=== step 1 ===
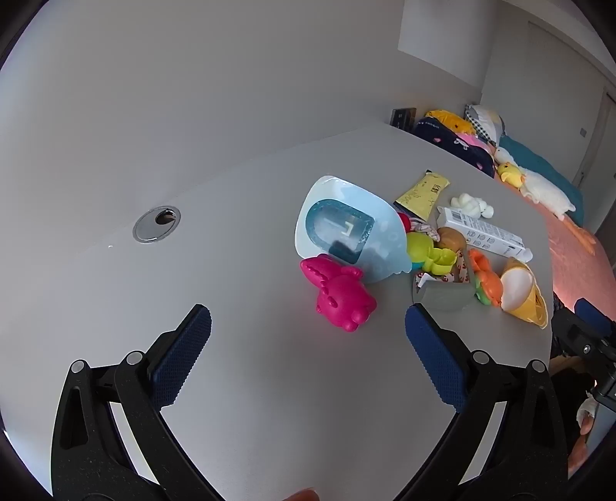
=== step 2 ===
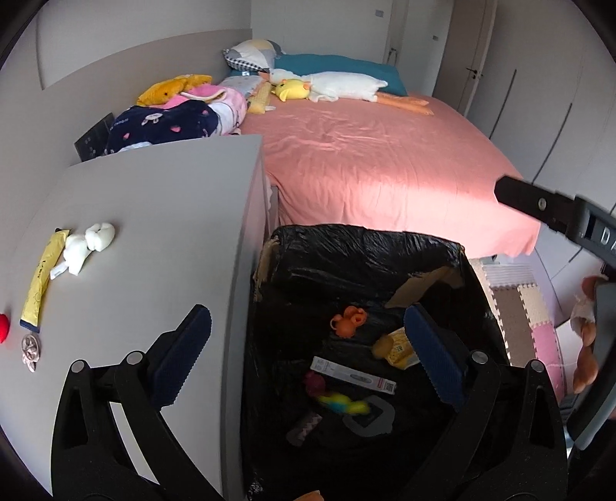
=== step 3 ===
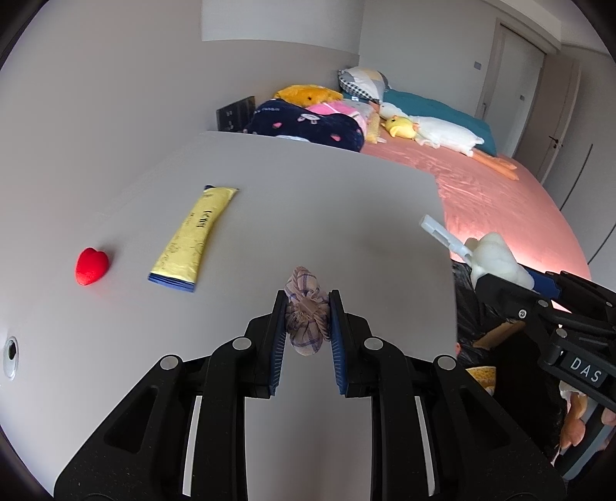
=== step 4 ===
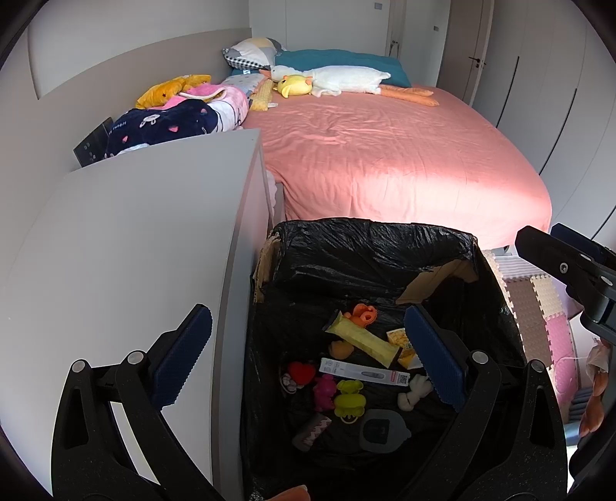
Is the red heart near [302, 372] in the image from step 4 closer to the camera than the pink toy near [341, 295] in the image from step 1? No.
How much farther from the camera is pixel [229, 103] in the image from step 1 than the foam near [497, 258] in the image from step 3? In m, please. 0.141 meters.
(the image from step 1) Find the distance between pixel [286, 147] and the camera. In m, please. 0.378 meters.
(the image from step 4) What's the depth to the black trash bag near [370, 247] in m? 0.332 meters.
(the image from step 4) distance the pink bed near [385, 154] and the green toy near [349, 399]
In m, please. 0.784 meters.
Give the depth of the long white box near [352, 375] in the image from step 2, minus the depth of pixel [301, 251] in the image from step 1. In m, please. 0.158 meters.
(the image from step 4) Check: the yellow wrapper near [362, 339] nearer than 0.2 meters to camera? No.
